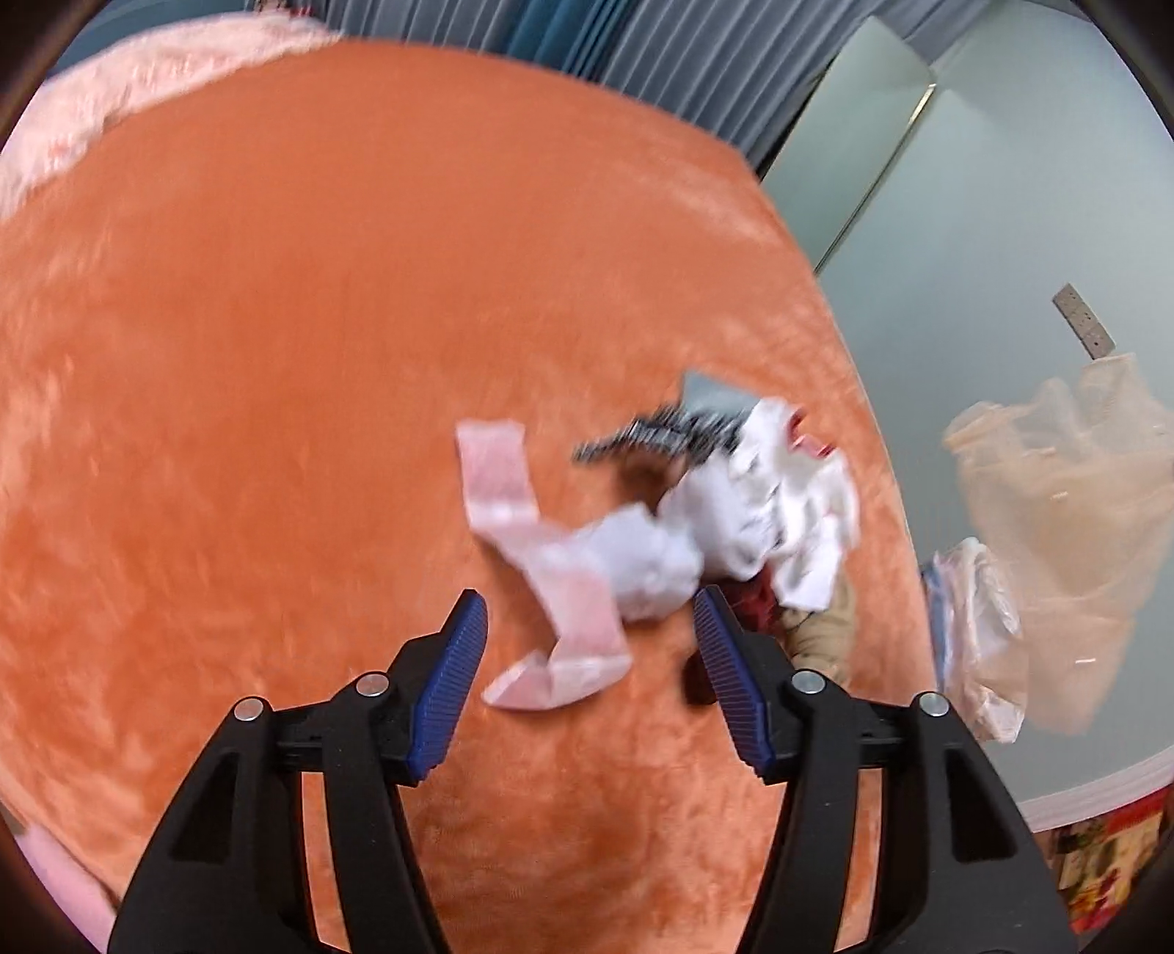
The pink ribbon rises 3.7 cm from the bed.
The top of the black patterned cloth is 6.0 cm above the bed.
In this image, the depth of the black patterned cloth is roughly 23.8 cm.
